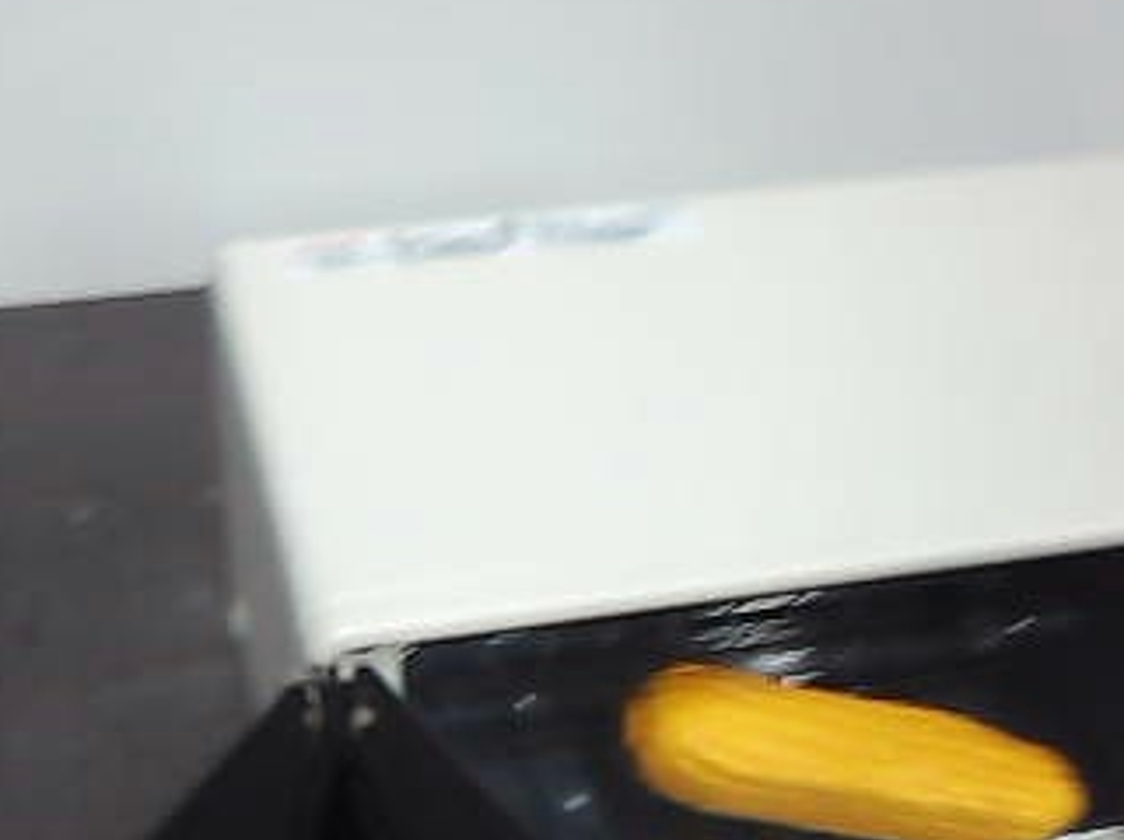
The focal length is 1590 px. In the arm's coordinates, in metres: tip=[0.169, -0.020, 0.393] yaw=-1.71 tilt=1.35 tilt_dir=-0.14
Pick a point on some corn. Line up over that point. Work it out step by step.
Corn: at (852, 761)
Spot straight below the gripper: below the picture
Gap right in the picture ≈ 0.152 m
Gap up in the picture ≈ 0.254 m
Picture right, in the arm's axes = (cos(yaw), sin(yaw)) = (cos(-1.71), sin(-1.71)) = (-0.139, -0.990)
Picture up, in the arm's axes = (-sin(yaw), cos(yaw)) = (0.990, -0.139)
Move = gap right × picture right + gap up × picture up = 0.152 × (-0.139, -0.990) + 0.254 × (0.990, -0.139) = (0.230, -0.186) m
New position = tip + move = (0.169, -0.020) + (0.230, -0.186) = (0.399, -0.206) m
Distance to move = √(0.230² + (-0.186)²) = 0.296 m
Lined up before the move (within 0.02 m)? 0.296 ≥ 0.02, so no
